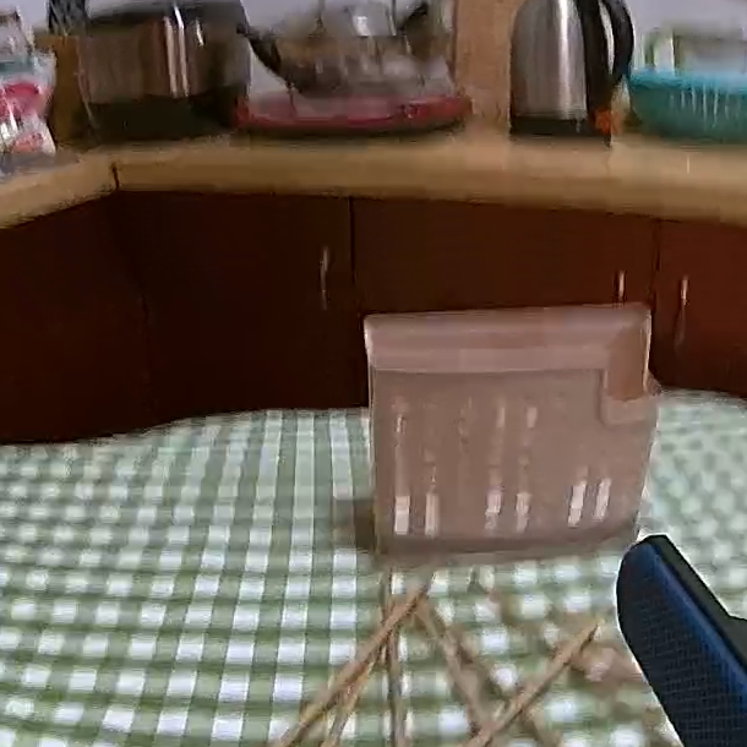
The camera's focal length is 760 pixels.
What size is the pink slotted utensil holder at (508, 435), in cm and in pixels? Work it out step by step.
Actual size ≈ 15.5 cm
Edges: (507, 310), (518, 551)
Size in the image = √((518 − 507)² + (551 − 310)²) = 241 px
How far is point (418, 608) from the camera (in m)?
0.429
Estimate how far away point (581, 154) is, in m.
0.874
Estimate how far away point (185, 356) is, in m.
1.086
